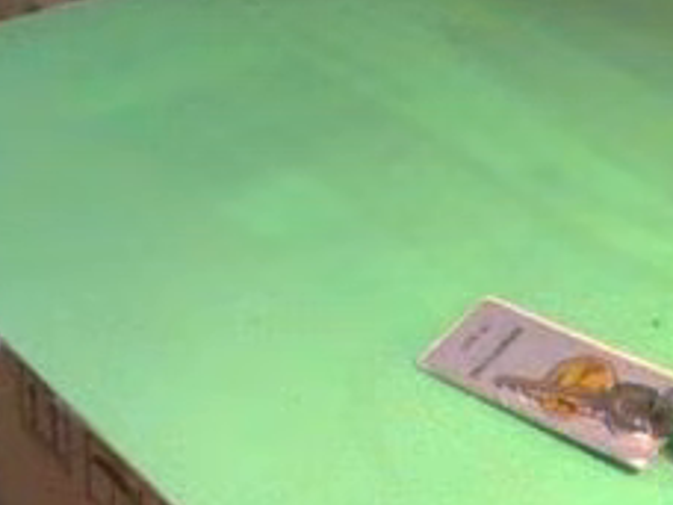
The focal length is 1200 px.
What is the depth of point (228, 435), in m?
0.37
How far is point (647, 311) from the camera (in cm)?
42.7
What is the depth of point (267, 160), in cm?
48.8
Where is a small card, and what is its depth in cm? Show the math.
Position in the image: (609, 403)
Edge pixels: (456, 328), (672, 431)
Apparent span = √((672 - 456)² + (431 - 328)²) = 239 px
Actual span ≈ 7.7 cm
Distance = focal length × actual span / apparent span = 1200 × 7.7 / 239 = 38.7 cm
